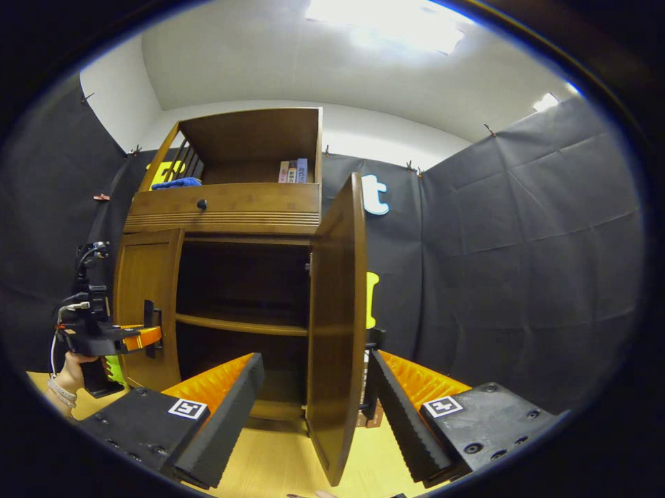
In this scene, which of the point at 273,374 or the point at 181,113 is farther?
the point at 181,113

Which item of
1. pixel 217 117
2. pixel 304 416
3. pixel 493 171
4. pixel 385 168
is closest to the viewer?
pixel 304 416

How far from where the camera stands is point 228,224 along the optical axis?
1.543 ft

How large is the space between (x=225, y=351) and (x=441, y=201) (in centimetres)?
130.6

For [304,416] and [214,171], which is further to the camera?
[214,171]

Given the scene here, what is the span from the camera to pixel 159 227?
0.443 metres

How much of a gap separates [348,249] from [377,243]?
94.0 centimetres

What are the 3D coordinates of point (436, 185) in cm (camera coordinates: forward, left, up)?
(114.8, -61.3, 42.2)

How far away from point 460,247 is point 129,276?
1.259 m

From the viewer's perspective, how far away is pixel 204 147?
0.799 metres

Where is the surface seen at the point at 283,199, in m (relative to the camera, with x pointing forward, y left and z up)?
(0.507, 0.115, 0.134)

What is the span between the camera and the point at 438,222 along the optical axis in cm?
110.0

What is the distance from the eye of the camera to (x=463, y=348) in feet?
2.539

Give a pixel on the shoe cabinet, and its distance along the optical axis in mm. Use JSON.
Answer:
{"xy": [223, 207], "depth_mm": 483}

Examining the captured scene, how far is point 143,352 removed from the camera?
31.7 cm

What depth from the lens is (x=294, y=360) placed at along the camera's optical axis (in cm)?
70.1

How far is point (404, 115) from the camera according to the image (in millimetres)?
1948

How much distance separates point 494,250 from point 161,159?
53.10 inches
